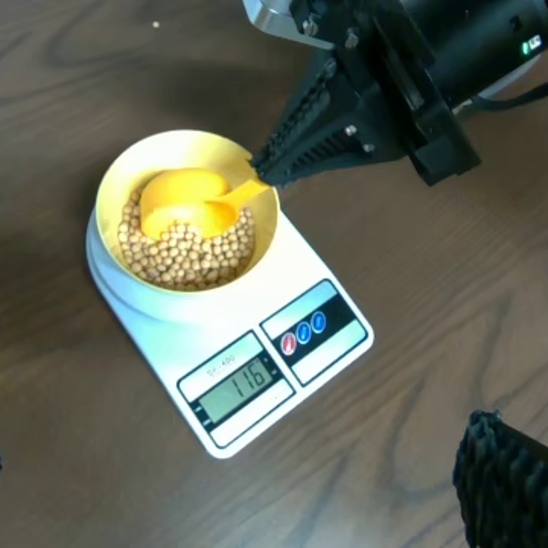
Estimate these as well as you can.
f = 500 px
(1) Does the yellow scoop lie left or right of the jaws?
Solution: left
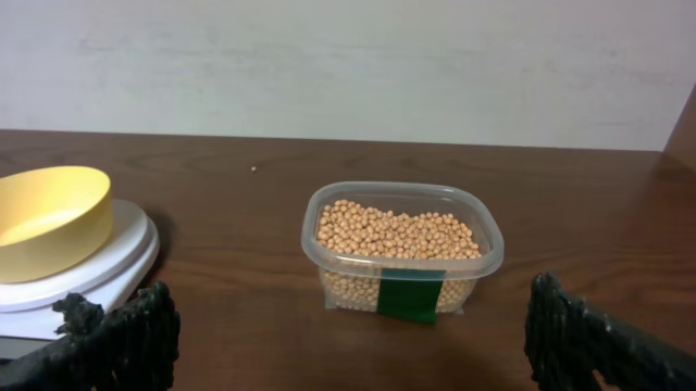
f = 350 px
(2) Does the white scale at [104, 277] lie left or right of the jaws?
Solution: left
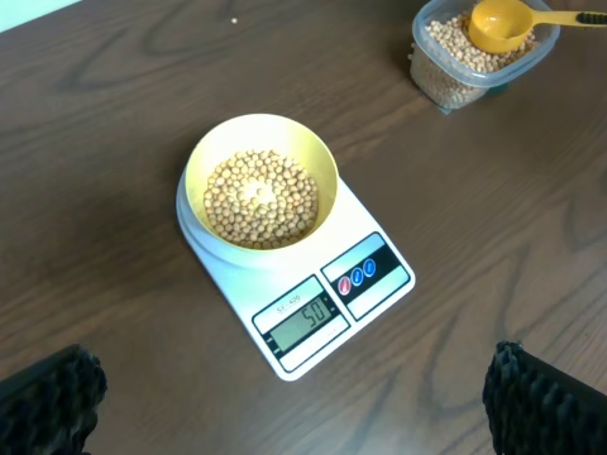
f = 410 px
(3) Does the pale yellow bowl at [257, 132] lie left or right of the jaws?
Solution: left
